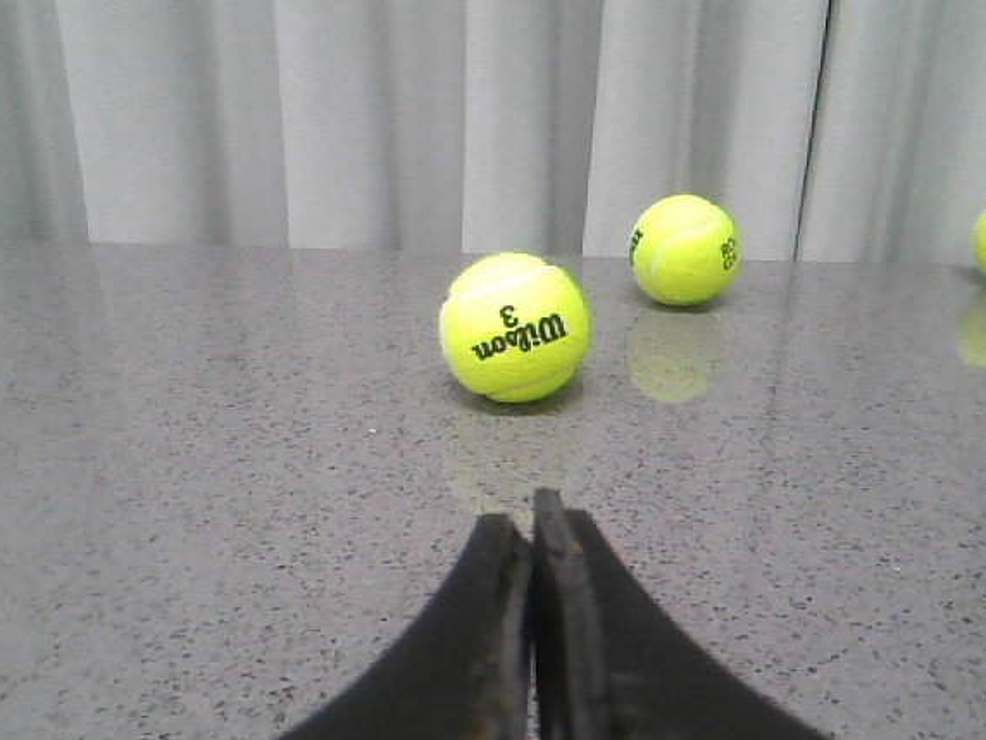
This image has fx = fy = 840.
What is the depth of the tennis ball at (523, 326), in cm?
38.6
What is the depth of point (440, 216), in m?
0.676
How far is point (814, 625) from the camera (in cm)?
25.5
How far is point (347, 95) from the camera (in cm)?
63.7
